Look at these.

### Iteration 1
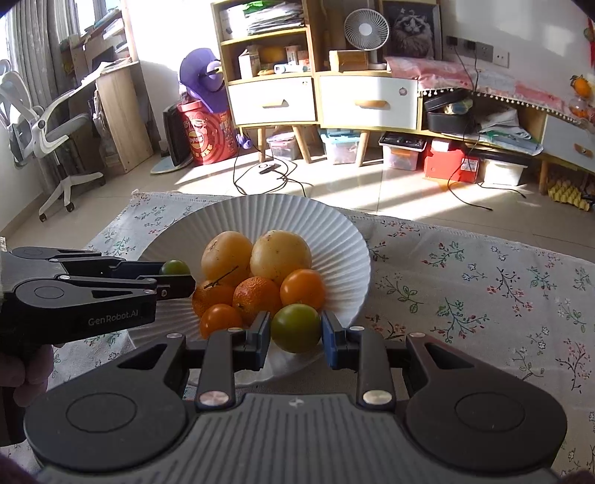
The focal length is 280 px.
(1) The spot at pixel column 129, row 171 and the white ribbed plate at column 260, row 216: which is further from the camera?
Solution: spot at pixel column 129, row 171
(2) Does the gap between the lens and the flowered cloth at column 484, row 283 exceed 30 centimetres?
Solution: No
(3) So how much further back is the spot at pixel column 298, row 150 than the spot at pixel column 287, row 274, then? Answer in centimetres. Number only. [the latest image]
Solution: 93.9
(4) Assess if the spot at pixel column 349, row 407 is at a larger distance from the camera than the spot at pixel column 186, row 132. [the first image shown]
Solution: No

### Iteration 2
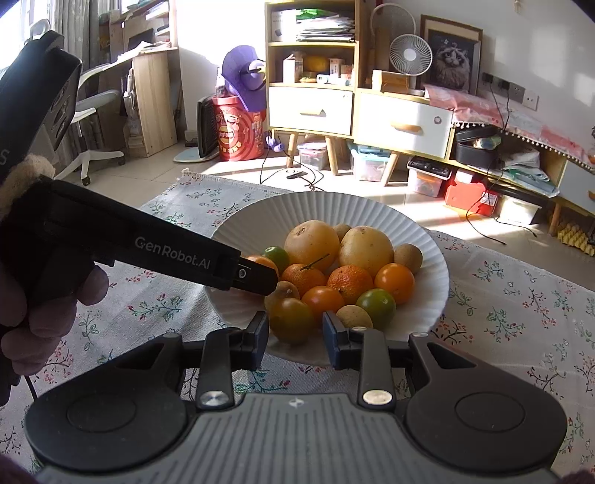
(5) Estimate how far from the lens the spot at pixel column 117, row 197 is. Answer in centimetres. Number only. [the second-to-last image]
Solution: 121.7
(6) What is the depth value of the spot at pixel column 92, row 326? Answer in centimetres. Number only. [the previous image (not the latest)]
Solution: 10.1
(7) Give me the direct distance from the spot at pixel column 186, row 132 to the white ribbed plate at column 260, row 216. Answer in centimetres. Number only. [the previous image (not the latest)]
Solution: 118.1
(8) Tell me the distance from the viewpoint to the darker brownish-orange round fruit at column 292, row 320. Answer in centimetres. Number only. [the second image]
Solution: 15.4
